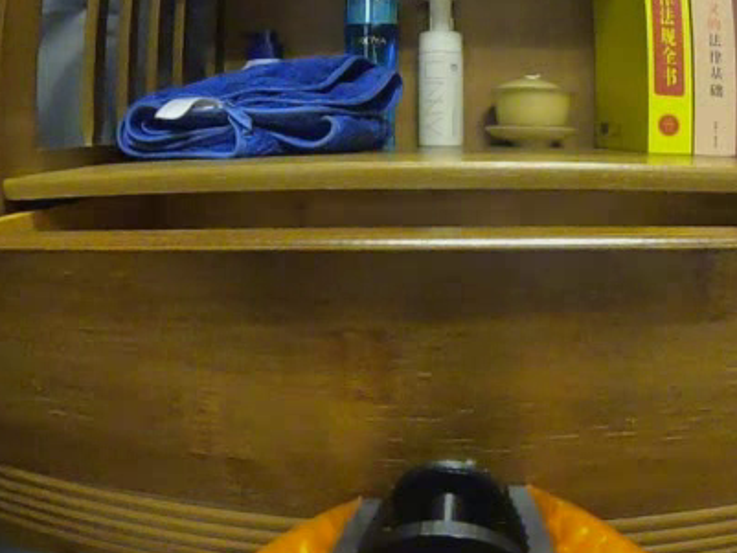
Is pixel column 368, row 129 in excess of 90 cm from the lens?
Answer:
no
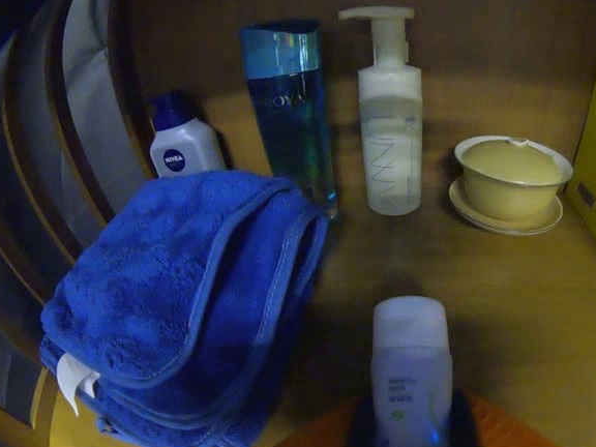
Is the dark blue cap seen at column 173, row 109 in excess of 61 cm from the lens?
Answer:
no
